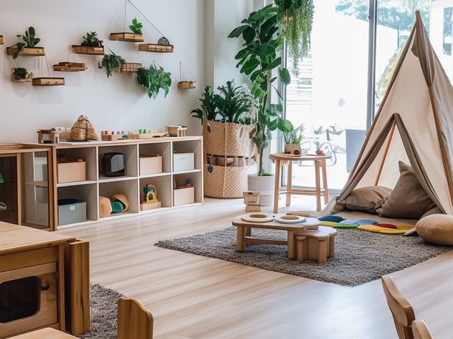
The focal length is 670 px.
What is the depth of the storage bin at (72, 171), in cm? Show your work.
Edges: (57, 171), (86, 171)
Physical size ≈ 27.6 cm
Size in pixels = 86 − 57 = 29 px
Distance = focal length × physical size ÷ size in pixels = 670 × 27.6 ÷ 29 = 637.7 cm
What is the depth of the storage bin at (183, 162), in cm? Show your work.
Edges: (173, 162), (194, 162)
Physical size ≈ 23.8 cm
Size in pixels = 194 − 173 = 21 px
Distance = focal length × physical size ÷ size in pixels = 670 × 23.8 ÷ 21 = 759.3 cm
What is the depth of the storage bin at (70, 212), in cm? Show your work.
Edges: (57, 212), (86, 212)
Physical size ≈ 27.9 cm
Size in pixels = 86 − 57 = 29 px
Distance = focal length × physical size ÷ size in pixels = 670 × 27.9 ÷ 29 = 644.6 cm
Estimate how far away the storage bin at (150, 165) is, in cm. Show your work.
Edges: (139, 165), (162, 165)
Physical size ≈ 24.5 cm
Size in pixels = 162 − 139 = 23 px
Distance = focal length × physical size ÷ size in pixels = 670 × 24.5 ÷ 23 = 713.7 cm
